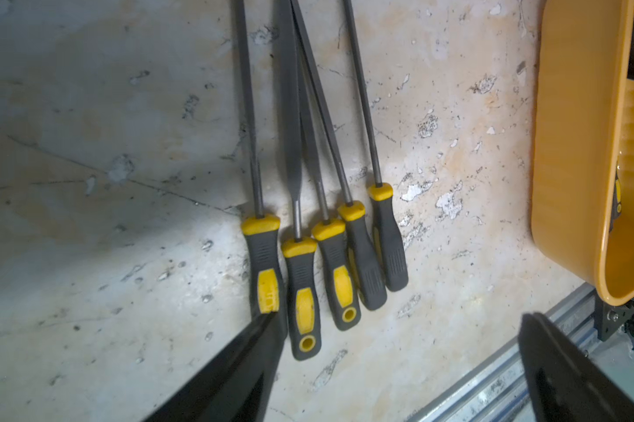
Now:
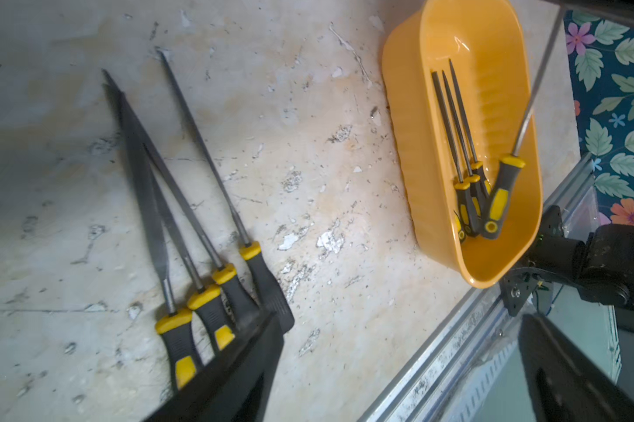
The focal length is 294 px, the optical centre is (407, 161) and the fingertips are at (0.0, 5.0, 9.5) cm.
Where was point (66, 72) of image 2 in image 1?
out of view
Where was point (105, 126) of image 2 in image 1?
[270, 13]
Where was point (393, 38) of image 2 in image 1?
out of view
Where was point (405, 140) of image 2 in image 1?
[551, 107]
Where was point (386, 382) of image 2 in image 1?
[466, 370]
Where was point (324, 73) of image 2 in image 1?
[483, 7]
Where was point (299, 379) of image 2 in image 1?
[392, 341]
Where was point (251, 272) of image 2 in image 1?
[373, 216]
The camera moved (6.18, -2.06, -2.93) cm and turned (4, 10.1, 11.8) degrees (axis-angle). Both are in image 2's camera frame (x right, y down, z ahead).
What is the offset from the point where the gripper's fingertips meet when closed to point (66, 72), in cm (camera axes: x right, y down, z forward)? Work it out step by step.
In image 1: out of view, so can't triangulate
Depth by eye ≈ 14.3 cm
Right of the camera ≈ -16.7 cm
Down from the camera ≈ -4.1 cm
Offset = (right, down, depth) - fingertips = (-16.7, -4.1, 14.3) - (0.0, 5.0, 9.5) = (-16.7, -9.1, 4.8) cm
Between the fingers? no
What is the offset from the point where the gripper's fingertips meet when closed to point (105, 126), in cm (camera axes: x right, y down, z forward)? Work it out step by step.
In image 1: (270, 13)
Lens distortion: small
Without the rotation = (270, 13) rotated by (-4, -10.1, -11.8) degrees = (177, 61)
Disparity in x = 177 - 105 = 72 px
Pixels from centre = 177 - 407 = -230 px
Depth = (focal length × move right - pixels from centre × move ahead) / disparity = (294 × 6.18 - (-230) × (-2.93)) / 72 = (1816.92 - 673.9) / 72 = 1143.02 / 72 = 15.9 cm
Right of the camera = (x - centre x) × depth / focal length = (105 - 407) × 15.9 / 294 = -16.3 cm
Down from the camera = (y - centre y) × depth / focal length = (126 - 161) × 15.9 / 294 = -1.9 cm
Offset = (right, down, depth) - fingertips = (-16.3, -1.9, 15.9) - (0.0, 5.0, 9.5) = (-16.3, -6.9, 6.4) cm
Between the fingers? no
